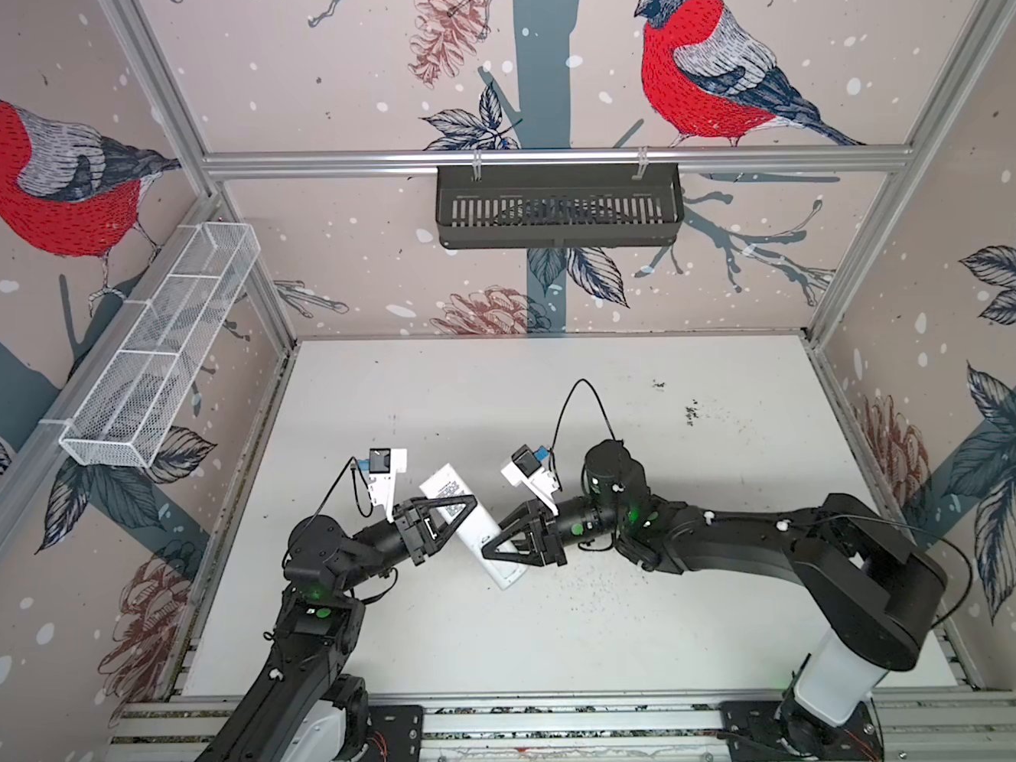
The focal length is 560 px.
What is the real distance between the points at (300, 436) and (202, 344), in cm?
32.3
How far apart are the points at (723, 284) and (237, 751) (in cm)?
112.3
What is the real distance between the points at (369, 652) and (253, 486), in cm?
39.1
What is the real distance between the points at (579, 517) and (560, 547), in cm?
4.7
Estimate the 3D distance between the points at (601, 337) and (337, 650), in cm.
88.4
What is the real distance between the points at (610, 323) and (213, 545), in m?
0.912
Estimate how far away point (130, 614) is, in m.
0.805
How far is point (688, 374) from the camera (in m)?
1.180
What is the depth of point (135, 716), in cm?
78.7
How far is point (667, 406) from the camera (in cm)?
112.6
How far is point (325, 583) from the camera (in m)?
0.597
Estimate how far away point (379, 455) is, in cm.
69.4
